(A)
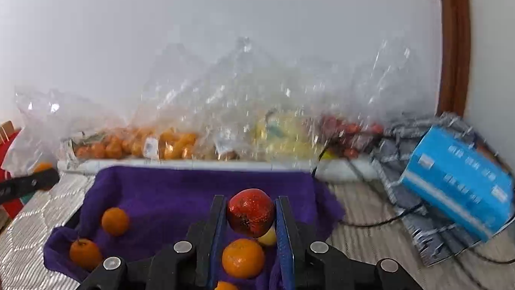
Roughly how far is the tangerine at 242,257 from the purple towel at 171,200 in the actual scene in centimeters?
16.8 centimeters
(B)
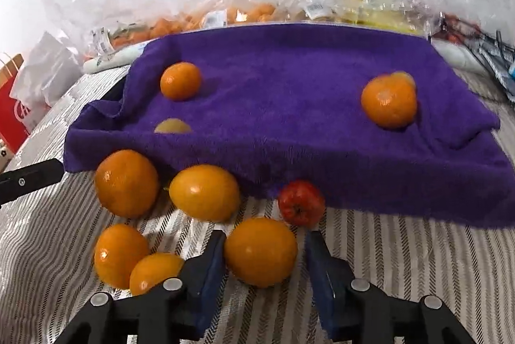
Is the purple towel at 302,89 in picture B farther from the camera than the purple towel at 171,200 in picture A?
no
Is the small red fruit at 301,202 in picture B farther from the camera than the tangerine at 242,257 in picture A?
no
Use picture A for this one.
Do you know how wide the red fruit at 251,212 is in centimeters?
2.4 centimeters
